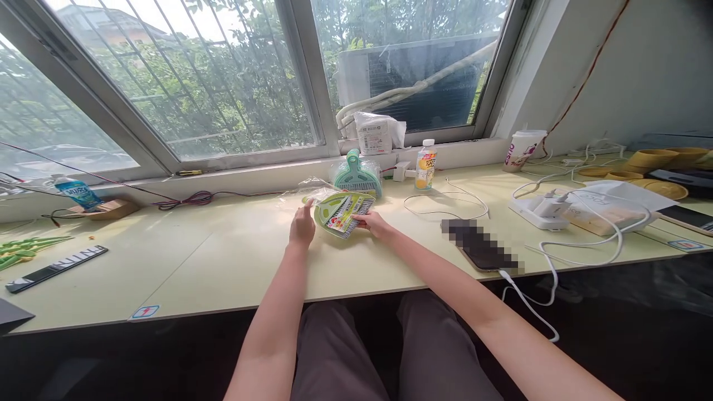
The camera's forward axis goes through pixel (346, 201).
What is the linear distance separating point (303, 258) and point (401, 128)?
65.0 cm

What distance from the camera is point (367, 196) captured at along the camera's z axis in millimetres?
480

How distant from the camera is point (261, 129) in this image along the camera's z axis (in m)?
1.30

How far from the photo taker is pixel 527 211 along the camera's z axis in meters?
0.45

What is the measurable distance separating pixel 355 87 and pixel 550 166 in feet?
3.03

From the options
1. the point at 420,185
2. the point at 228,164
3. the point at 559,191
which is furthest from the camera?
the point at 228,164

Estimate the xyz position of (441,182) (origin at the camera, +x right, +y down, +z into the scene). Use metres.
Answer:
(0.369, -0.098, 0.691)

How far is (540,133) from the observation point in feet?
2.02

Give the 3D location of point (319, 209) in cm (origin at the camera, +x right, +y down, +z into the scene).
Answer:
(-7.8, 2.9, 49.7)

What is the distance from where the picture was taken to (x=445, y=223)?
17.33 inches

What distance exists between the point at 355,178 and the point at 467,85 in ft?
2.25

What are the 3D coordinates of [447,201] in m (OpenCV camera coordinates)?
(0.318, -0.002, 0.559)

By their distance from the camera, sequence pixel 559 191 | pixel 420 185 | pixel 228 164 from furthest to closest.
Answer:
pixel 228 164, pixel 420 185, pixel 559 191

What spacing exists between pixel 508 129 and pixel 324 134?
0.76m

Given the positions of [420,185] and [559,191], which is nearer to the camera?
[559,191]

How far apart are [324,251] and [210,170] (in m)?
0.75

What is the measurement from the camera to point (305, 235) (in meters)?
0.41

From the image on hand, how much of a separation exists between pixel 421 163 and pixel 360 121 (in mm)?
307

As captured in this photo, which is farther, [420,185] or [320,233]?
[420,185]

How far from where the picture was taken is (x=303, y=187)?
556 mm

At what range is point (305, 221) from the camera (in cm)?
41.2

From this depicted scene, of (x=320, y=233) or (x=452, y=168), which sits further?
(x=452, y=168)

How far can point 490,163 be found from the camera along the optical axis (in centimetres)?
84.3
